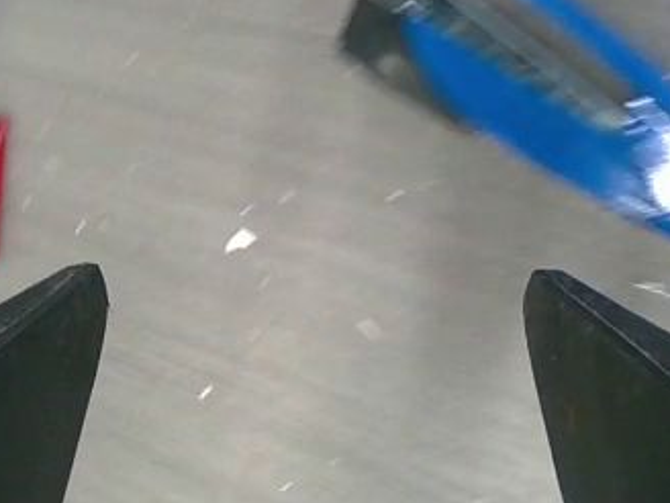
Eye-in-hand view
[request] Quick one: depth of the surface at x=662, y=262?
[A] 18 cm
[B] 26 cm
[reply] B
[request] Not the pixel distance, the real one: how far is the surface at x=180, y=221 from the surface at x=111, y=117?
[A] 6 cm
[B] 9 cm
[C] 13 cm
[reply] A
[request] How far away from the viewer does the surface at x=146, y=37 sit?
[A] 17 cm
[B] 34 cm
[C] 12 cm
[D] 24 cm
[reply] B
